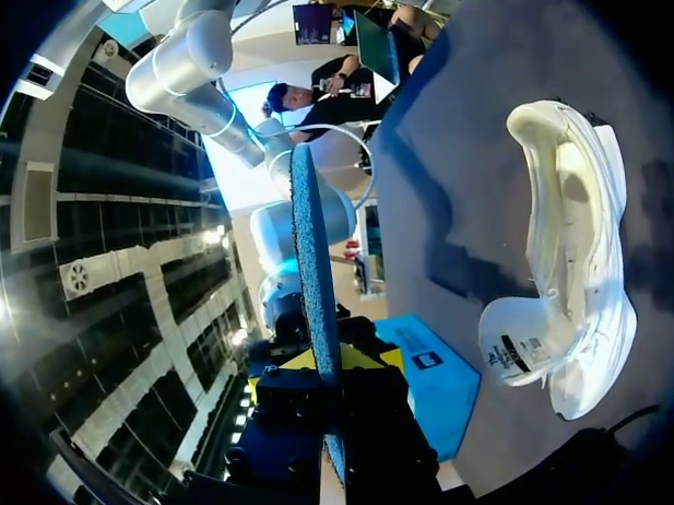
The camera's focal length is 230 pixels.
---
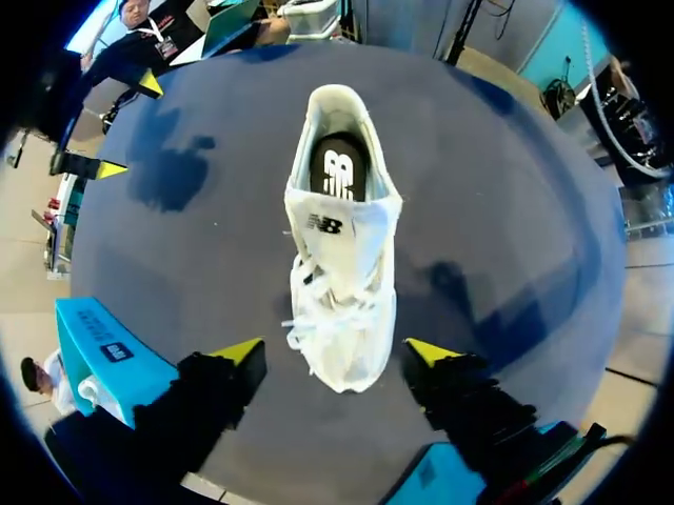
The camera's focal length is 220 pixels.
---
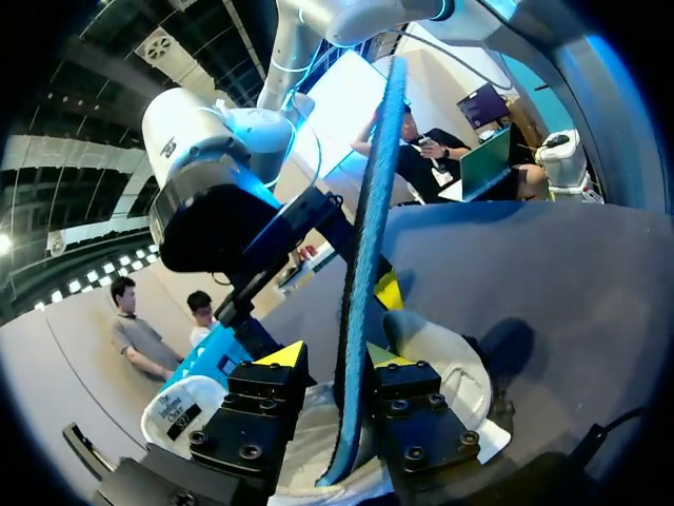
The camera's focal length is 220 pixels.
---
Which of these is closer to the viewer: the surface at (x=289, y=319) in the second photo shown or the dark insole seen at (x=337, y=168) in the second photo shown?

dark insole seen at (x=337, y=168) in the second photo shown

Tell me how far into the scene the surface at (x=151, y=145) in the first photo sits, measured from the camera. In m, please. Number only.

3.58

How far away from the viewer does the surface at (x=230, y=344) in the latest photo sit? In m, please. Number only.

0.47

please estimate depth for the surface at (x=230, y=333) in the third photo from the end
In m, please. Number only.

6.17

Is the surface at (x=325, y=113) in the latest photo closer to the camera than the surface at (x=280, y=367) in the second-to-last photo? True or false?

false

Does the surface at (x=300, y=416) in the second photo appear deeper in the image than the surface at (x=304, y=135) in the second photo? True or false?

true

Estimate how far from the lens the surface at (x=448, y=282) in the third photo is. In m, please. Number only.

0.28

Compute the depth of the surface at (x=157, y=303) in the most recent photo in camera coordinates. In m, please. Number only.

1.79

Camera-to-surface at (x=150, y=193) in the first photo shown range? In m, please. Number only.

3.65

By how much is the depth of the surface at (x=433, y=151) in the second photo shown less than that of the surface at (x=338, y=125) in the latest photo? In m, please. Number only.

1.31

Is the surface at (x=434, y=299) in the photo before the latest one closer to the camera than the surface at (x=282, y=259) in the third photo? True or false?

false

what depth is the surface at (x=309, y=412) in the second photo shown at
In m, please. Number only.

0.24

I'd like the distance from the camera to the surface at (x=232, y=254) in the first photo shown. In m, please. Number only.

6.72

